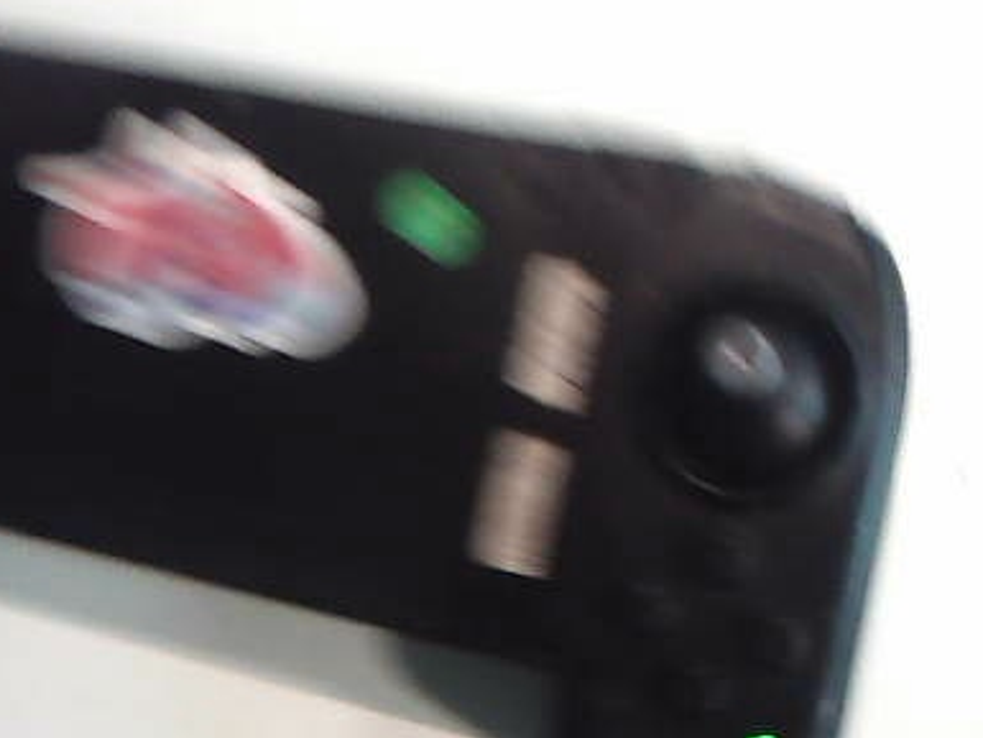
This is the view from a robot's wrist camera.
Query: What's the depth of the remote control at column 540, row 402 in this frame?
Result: 7.1in
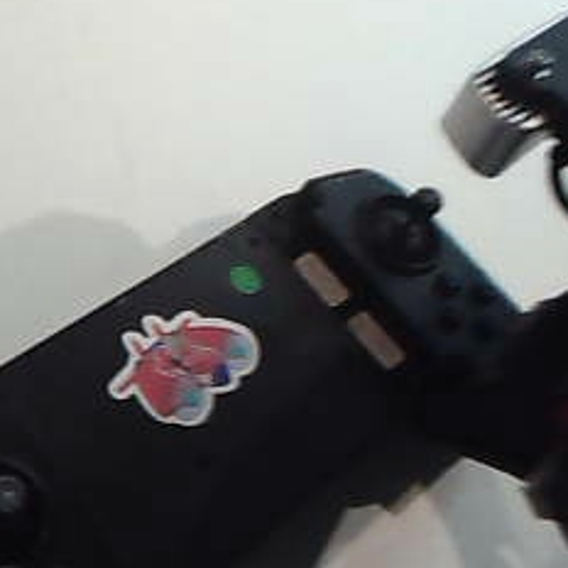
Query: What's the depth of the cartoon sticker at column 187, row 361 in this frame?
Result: 13.0in
